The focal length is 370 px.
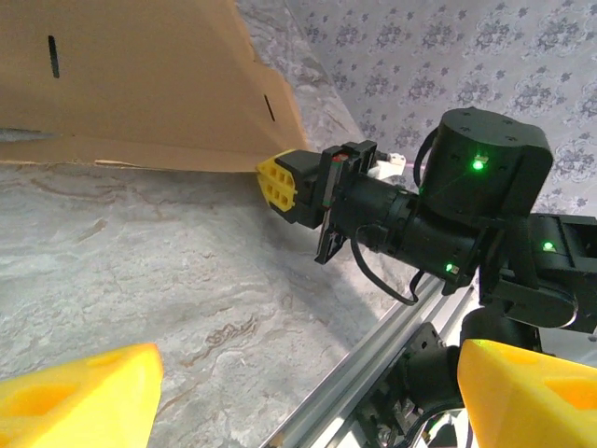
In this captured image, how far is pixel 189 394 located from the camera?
252 mm

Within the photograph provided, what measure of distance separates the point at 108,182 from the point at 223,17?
30.1cm

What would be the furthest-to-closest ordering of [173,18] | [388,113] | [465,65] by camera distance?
[388,113] > [465,65] > [173,18]

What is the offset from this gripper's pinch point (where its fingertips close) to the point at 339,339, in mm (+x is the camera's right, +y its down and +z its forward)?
(36, 82, 281)

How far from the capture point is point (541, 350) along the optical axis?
0.997ft

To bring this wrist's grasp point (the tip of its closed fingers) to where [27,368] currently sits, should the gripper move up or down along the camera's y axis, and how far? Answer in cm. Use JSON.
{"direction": "down", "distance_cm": 4.5}

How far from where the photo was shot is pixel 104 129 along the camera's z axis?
29.6cm

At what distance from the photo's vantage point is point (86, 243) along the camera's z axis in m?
0.250

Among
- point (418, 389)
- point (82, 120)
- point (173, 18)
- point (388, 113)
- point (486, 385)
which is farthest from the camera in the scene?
point (388, 113)

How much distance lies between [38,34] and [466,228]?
1.192 feet

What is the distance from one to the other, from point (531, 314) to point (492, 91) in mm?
451

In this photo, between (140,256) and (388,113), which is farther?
(388,113)

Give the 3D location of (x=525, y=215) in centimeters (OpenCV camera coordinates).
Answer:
(14.4, -0.6, 23.5)

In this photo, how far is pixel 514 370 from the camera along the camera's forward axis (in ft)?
0.234

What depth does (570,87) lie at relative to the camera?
51.4cm

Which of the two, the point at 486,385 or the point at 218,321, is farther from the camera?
the point at 218,321

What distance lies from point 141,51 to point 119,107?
0.259 feet

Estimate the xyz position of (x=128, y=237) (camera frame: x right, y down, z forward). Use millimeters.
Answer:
(-130, 10, 272)

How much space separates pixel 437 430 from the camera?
419 millimetres

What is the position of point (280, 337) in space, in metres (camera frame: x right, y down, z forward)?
(-0.020, 0.100, 0.326)

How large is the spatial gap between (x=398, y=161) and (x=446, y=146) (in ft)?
0.492

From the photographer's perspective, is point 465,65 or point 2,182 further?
point 465,65

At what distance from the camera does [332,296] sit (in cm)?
39.5

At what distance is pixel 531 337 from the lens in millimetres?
316

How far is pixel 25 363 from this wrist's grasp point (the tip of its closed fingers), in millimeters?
194

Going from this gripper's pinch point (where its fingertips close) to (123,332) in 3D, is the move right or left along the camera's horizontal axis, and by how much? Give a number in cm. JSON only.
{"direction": "left", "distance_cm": 12.0}

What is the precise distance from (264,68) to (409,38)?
304 mm
